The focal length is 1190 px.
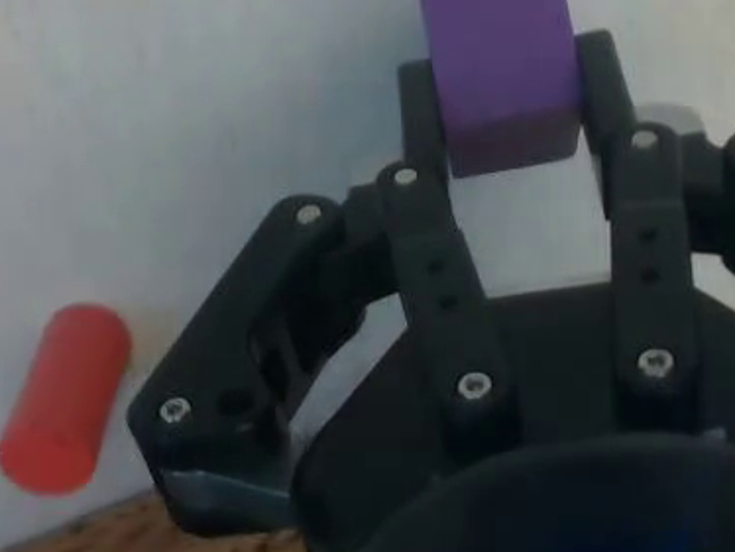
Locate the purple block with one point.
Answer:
(498,46)

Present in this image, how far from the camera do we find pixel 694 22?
1.107ft

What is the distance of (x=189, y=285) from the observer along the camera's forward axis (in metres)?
0.386

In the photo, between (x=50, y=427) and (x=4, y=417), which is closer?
(x=50, y=427)

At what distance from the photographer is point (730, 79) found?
1.140ft

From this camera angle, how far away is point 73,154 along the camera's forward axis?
1.175 ft

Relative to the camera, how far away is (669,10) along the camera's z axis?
13.21 inches

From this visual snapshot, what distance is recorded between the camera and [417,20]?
0.336m

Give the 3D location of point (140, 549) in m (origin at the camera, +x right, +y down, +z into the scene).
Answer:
(-0.075, 0.091, 0.394)

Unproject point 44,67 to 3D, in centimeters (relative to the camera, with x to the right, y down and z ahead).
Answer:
(-9.3, -6.0, 34.2)

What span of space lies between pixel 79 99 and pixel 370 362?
13.1 centimetres

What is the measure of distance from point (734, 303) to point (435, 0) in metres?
0.229

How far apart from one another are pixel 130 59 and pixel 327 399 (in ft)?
0.457

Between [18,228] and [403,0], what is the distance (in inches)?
5.52

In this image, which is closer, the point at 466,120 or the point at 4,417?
the point at 466,120

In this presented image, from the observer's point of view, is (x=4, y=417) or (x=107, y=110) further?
(x=4, y=417)

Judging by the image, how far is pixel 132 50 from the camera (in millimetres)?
340

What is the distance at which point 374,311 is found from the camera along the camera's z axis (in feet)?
1.307
